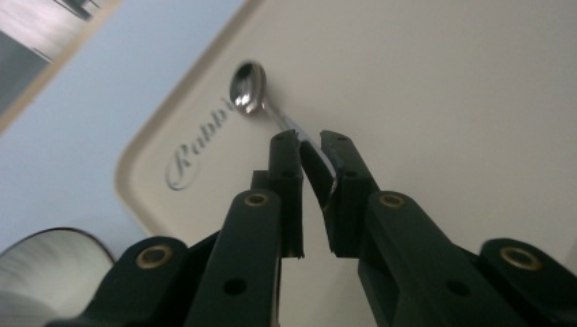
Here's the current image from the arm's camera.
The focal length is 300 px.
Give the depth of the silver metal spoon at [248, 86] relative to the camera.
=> Roughly 208 mm from the viewpoint.
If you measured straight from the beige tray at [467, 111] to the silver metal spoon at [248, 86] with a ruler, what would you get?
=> I'd say 137 mm.
